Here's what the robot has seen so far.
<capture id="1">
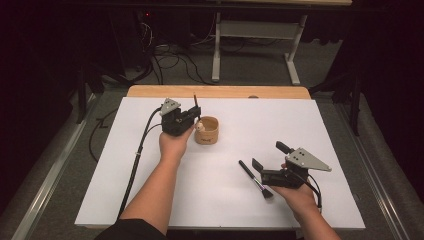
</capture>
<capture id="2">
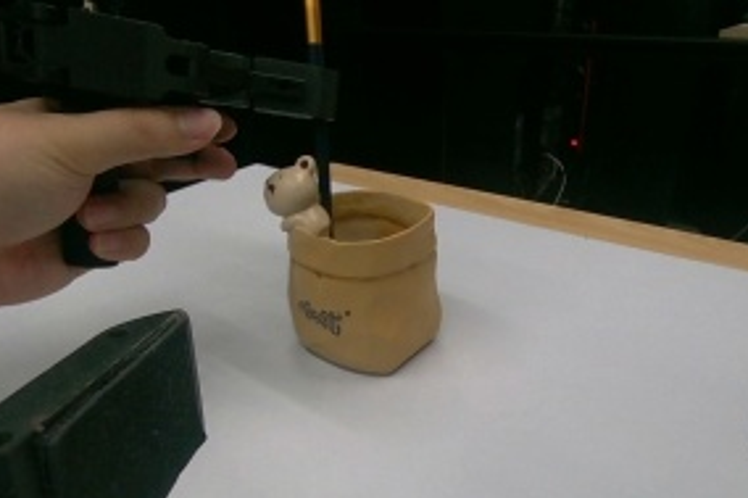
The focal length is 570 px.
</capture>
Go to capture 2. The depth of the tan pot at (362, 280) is 27.2 cm.
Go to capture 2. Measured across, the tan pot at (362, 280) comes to 7.5 cm.
